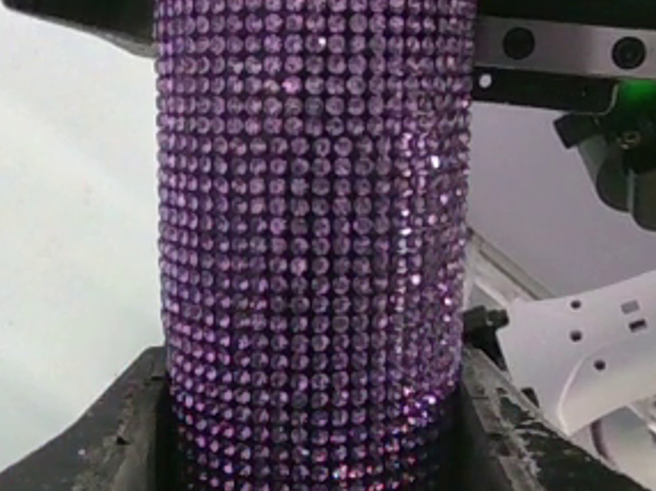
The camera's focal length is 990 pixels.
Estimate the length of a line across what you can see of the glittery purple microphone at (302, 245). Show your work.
Real size ≈ 3.7 cm
Endpoints: (161, 245), (464, 245)
Size in pixels = 464 − 161 = 303 px
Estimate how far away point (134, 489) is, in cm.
9.7
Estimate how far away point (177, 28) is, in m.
0.113
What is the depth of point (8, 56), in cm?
63.4
